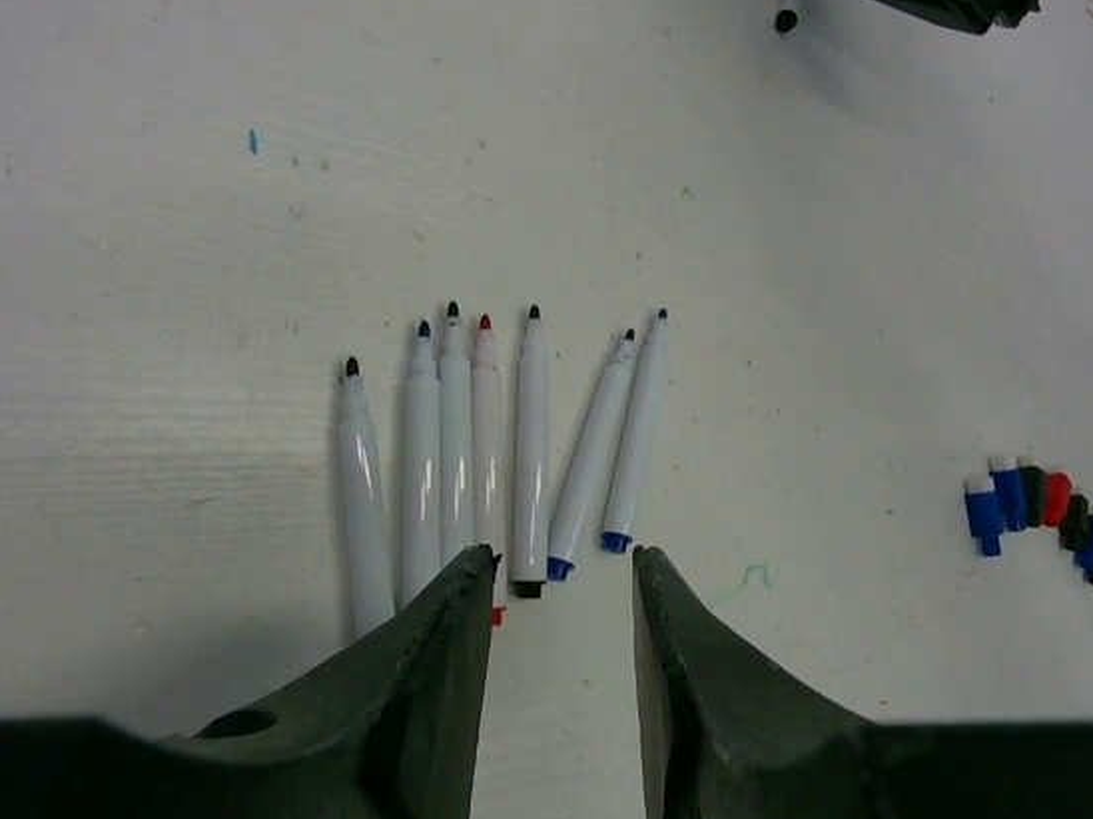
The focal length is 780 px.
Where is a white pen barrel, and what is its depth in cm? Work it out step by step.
Location: (585, 479)
Edge pixels: (551, 578), (631, 338)
Apparent size = √((631 − 551)² + (578 − 338)²) = 253 px
Real size ≈ 8.3 cm
Distance from the camera = focal length × real size ÷ apparent size = 780 × 8.3 ÷ 253 = 25.6 cm
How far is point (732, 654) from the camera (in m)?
0.093
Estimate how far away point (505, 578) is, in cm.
21.8
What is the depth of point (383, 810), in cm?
6.5
